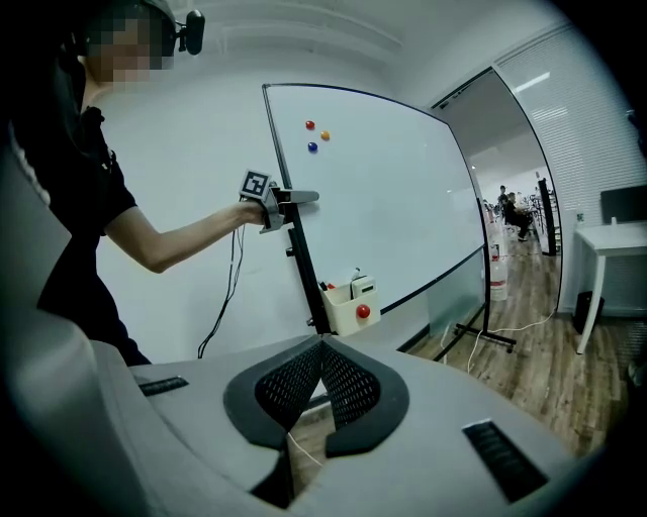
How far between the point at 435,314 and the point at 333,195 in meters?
1.408

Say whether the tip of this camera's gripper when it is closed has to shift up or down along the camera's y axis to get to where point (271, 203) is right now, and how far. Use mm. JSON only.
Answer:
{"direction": "up", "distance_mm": 179}

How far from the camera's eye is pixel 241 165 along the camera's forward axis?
0.738 meters

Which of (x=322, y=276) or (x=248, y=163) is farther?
(x=248, y=163)

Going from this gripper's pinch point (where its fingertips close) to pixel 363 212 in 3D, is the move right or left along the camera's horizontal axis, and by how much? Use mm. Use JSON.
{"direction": "right", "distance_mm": 128}

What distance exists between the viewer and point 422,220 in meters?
0.529

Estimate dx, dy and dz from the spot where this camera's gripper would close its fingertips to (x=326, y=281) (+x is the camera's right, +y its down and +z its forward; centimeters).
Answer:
(1.2, 1.6, 30.8)

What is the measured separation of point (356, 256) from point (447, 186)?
2.124ft

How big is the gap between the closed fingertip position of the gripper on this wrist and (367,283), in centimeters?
27.8

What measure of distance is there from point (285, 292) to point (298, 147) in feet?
2.184

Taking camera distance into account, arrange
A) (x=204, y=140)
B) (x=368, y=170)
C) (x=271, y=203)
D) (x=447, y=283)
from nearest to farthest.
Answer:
(x=271, y=203) < (x=368, y=170) < (x=204, y=140) < (x=447, y=283)

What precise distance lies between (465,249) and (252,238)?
113.6 centimetres

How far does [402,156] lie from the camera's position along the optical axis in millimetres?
510

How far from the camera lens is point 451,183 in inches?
24.40

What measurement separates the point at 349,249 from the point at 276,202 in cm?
23.6

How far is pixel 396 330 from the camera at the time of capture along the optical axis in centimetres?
109.0

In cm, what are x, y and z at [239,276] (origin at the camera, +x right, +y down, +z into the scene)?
(-43.3, 10.3, 71.7)

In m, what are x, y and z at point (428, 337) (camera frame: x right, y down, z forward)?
(0.974, 0.768, 1.170)

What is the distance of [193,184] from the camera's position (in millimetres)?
644

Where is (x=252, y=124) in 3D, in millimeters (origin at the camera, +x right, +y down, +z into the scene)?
(-467, -856, 756)

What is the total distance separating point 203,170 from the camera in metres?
0.664

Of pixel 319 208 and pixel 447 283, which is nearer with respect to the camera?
pixel 319 208

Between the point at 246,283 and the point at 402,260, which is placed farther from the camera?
the point at 246,283

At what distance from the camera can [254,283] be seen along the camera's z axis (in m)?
0.740

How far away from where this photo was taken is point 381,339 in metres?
1.035

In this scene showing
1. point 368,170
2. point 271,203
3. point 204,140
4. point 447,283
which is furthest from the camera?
point 447,283

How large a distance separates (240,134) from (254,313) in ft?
3.509
